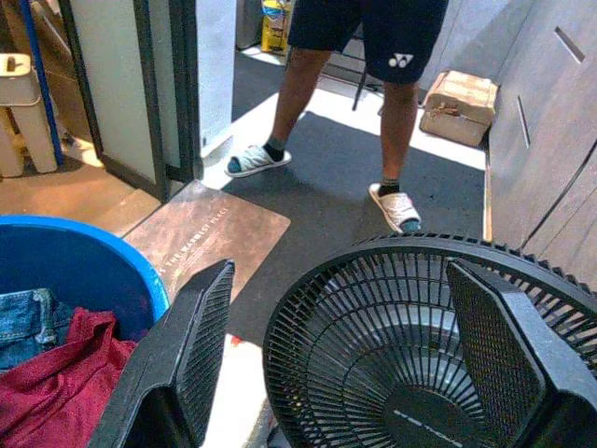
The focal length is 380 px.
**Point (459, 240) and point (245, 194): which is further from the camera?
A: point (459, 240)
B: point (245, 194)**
B

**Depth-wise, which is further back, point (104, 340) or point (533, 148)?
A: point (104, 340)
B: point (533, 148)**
B

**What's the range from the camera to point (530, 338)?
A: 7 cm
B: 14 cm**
A

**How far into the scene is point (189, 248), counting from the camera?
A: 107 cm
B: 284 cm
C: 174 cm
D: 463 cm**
A

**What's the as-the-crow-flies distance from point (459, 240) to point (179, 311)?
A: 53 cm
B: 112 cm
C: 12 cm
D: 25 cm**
D

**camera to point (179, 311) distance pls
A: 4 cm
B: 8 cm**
B

